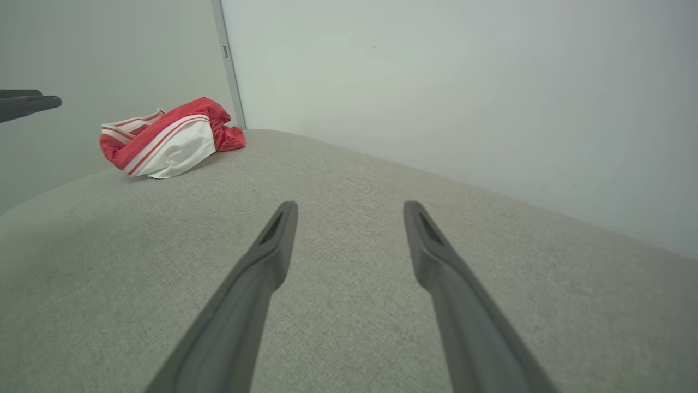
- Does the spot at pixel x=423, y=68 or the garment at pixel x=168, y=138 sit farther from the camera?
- The spot at pixel x=423, y=68.
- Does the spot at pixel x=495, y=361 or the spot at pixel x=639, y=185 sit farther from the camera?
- The spot at pixel x=639, y=185.
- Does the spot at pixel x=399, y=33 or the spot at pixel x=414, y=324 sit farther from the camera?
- The spot at pixel x=399, y=33.
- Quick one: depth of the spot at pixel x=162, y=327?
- 184 mm.
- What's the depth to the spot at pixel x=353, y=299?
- 196 mm.
